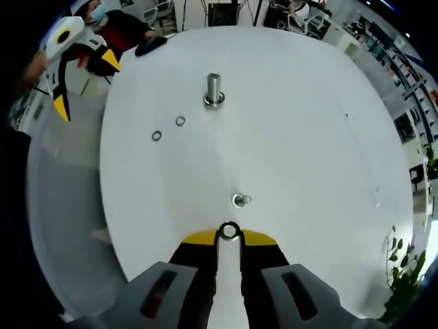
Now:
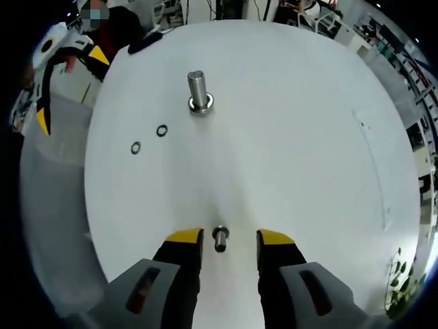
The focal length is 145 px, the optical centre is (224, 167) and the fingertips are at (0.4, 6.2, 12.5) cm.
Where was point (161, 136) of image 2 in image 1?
[180, 126]
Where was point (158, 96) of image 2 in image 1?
[173, 93]
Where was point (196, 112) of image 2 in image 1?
[210, 105]
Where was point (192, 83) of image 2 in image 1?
[210, 83]
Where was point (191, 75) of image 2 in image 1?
[210, 76]
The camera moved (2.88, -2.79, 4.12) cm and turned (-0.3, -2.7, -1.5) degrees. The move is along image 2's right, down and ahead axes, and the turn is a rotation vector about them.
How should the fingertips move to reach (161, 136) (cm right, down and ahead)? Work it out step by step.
Same point in image 1: (180, 126)
Lens distortion: too large to triangulate
Estimated depth ~ 19.0 cm
Right of the camera ~ -9.0 cm
Down from the camera ~ -4.4 cm
From the fingertips = (right, down, depth) - fingertips = (-9.0, -4.4, 19.0) - (0.4, 6.2, 12.5) = (-9.4, -10.6, 6.5) cm
Between the fingers? no
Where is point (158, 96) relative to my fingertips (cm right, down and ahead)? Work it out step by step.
Same point in image 1: (173, 93)
Lens distortion: too large to triangulate
Estimated depth ~ 20.9 cm
Right of the camera ~ -11.3 cm
Down from the camera ~ -12.2 cm
From the fingertips = (right, down, depth) - fingertips = (-11.3, -12.2, 20.9) - (0.4, 6.2, 12.5) = (-11.7, -18.4, 8.4) cm
Between the fingers? no
